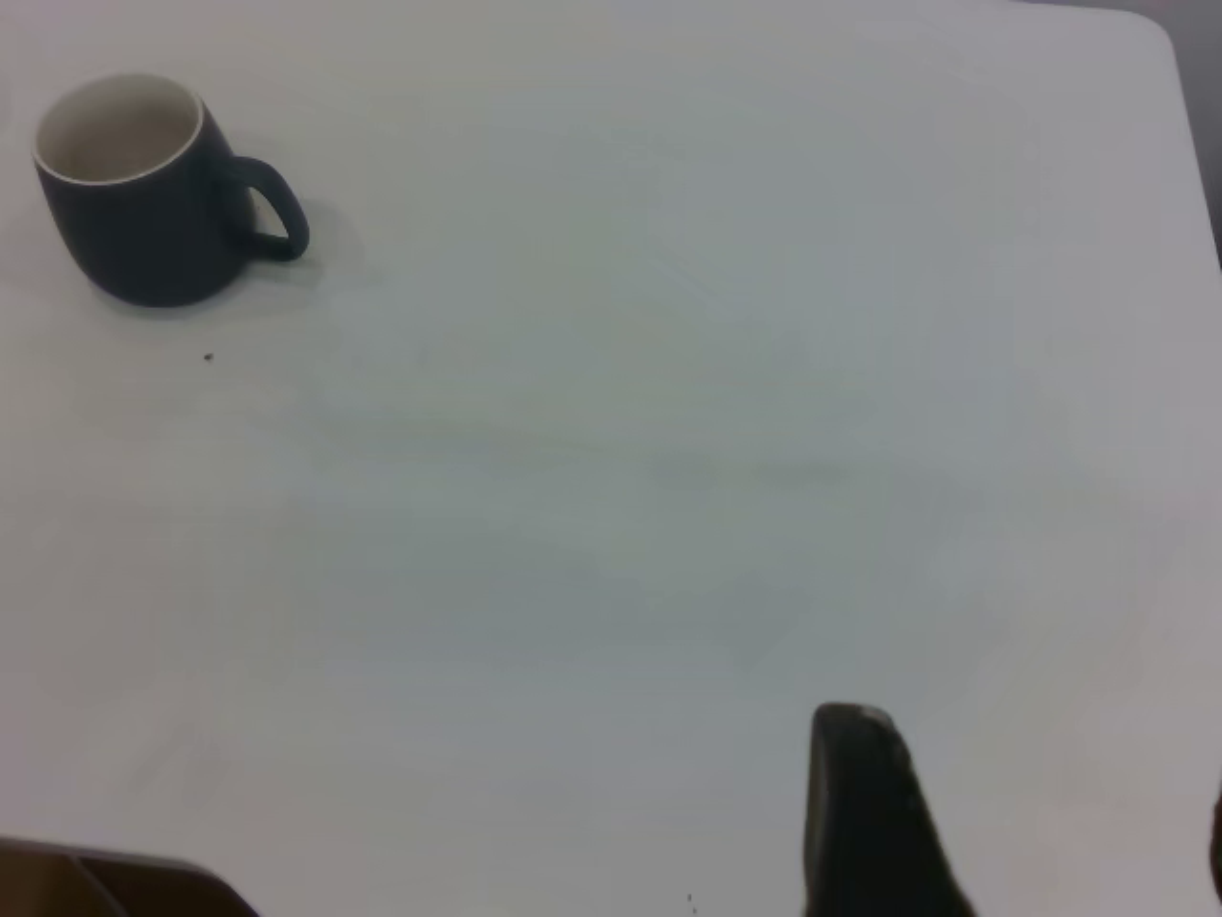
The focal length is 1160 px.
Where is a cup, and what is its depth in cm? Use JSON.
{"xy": [146, 186], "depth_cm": 53.9}
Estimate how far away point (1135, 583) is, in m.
0.515
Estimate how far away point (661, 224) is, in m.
0.637
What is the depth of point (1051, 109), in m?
0.683
